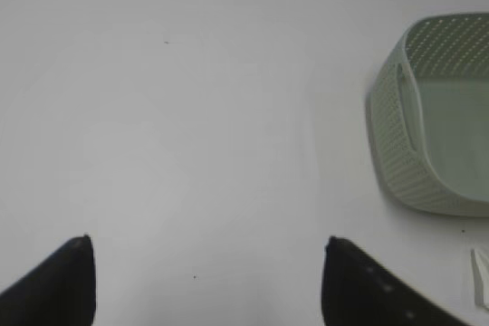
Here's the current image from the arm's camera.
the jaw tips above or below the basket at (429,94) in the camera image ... below
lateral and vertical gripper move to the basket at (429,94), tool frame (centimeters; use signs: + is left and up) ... (-22.5, -3.6)
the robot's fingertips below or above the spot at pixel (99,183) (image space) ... below
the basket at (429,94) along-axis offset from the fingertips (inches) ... 13.3
